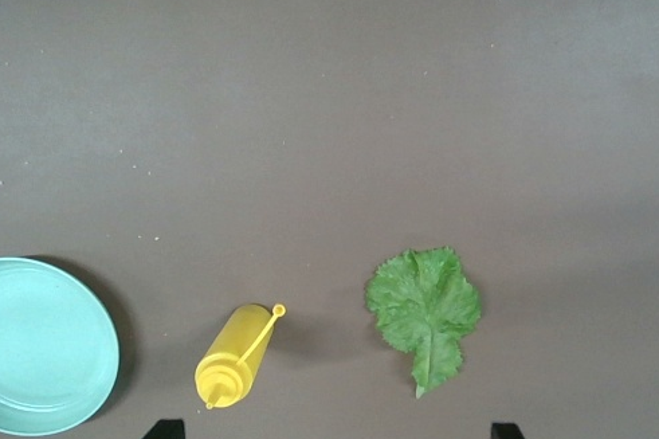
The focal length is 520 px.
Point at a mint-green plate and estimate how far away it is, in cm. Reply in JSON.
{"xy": [30, 336], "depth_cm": 55.8}
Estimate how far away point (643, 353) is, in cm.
59.7
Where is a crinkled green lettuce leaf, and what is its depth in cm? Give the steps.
Location: (423, 302)
Opposite edges: (397, 257), (460, 365)
Size in pixels = sqrt((460 - 397)^2 + (365 - 257)^2) = 125 px
Real size ≈ 14.2 cm
Distance = focal length * real size / size in pixels = 520 * 14.2 / 125 = 59.1 cm
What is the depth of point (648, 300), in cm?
58.5
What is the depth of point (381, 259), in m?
0.563
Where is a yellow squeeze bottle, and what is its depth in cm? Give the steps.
Location: (227, 371)
Opposite edges: (214, 342), (259, 363)
Size in pixels = sqrt((259 - 214)^2 + (363 - 342)^2) = 50 px
Real size ≈ 4.4 cm
Distance = focal length * real size / size in pixels = 520 * 4.4 / 50 = 45.8 cm
